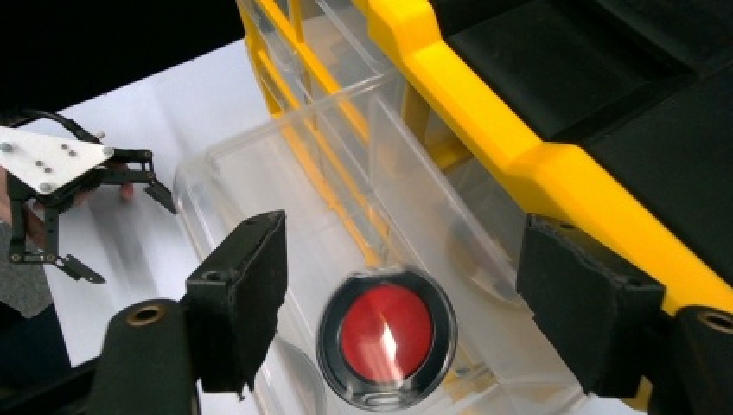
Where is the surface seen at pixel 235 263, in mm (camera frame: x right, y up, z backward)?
(-24, -10, -69)

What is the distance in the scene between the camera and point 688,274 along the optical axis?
0.287ft

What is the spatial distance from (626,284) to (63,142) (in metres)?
0.389

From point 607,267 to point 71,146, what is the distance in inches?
15.17

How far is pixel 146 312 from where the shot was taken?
62mm

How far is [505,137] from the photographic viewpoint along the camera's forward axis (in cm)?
11.3

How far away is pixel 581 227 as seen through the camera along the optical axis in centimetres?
9.1

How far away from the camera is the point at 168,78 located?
1.746 ft

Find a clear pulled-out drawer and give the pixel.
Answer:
(346,225)

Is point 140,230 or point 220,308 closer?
point 220,308

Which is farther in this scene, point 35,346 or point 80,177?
point 35,346

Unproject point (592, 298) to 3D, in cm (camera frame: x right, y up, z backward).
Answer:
(4.2, -1.7, -6.9)

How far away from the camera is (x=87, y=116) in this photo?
501 mm

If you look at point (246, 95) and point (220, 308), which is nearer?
point (220, 308)

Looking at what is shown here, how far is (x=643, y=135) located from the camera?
0.341 feet

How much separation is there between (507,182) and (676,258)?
4.4 cm

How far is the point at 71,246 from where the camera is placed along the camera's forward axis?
0.423 m

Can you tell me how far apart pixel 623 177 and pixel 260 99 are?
0.488 meters
